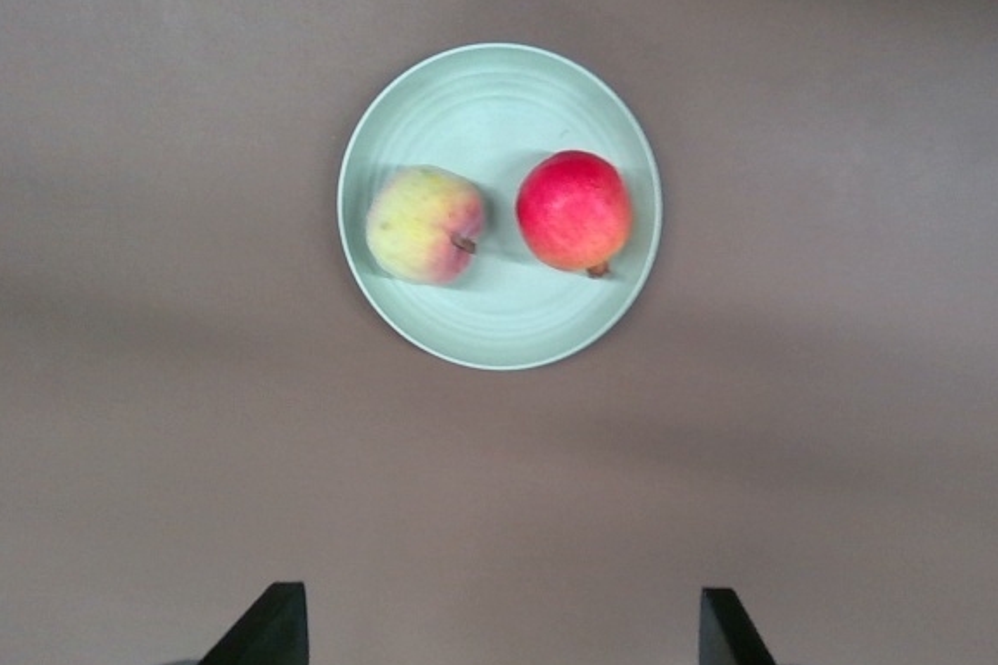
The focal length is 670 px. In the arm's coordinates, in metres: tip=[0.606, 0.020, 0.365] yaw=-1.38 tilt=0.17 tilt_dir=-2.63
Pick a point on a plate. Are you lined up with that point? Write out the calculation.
Plate: at (482, 113)
Spot straight below the gripper: (509, 309)
Gap right in the image ≈ -0.015 m
Gap up in the image ≈ 0.141 m
Image right, in the arm's axes = (cos(yaw), sin(yaw)) = (cos(-1.38), sin(-1.38)) = (0.190, -0.982)
Image up, in the arm's axes = (-sin(yaw), cos(yaw)) = (0.982, 0.190)
Move = gap right × image right + gap up × image up = -0.015 × (0.190, -0.982) + 0.141 × (0.982, 0.190) = (0.136, 0.042) m
Goal = tip + move = (0.606, 0.020) + (0.136, 0.042) = (0.742, 0.062) m
Distance to move = √(0.136² + 0.042²) = 0.142 m
Lined up (within 0.02 m)? 0.142 ≥ 0.02, so no
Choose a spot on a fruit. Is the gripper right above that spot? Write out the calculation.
Fruit: at (423, 221)
Spot straight below the gripper: (509, 309)
Gap right in the image ≈ -0.054 m
Gap up in the image ≈ 0.070 m
Image right, in the arm's axes = (cos(yaw), sin(yaw)) = (cos(-1.38), sin(-1.38)) = (0.190, -0.982)
Image up, in the arm's axes = (-sin(yaw), cos(yaw)) = (0.982, 0.190)
Move = gap right × image right + gap up × image up = -0.054 × (0.190, -0.982) + 0.070 × (0.982, 0.190) = (0.058, 0.066) m
Goal = tip + move = (0.606, 0.020) + (0.058, 0.066) = (0.664, 0.086) m
Distance to move = √(0.058² + 0.066²) = 0.088 m
Lined up (within 0.02 m)? 0.088 ≥ 0.02, so no
